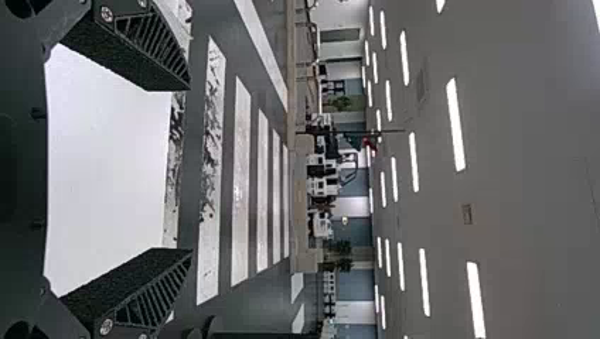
**Question:** I'd like to know the distance between the spot at (450, 132) and the spot at (362, 119). I need it in metres. Leave out the unit.
**Answer:** 10.53

**Question:** Taking depth into account, what's the distance between the spot at (57, 127) and the spot at (296, 198) (metres)? Leave out the unit.
**Answer:** 6.89

**Question:** I need to know if the spot at (57, 127) is closer than 0.9 m to the camera. Reply YES or NO.
**Answer:** YES

**Question:** What is the distance between the camera and the spot at (450, 132) (metres)? Leave out the unit.
**Answer:** 4.39

**Question:** Under 7 m from the camera, the spot at (501, 61)? Reply YES or NO.
**Answer:** YES

**Question:** Looking from the camera, how much further away is the spot at (362, 119) than the spot at (462, 269) (metres)? Leave out the unit.
**Answer:** 10.64

**Question:** Depth of the spot at (296, 198) minus depth of the spot at (549, 216) (metres)? Leave out the unit.
**Answer:** 4.88

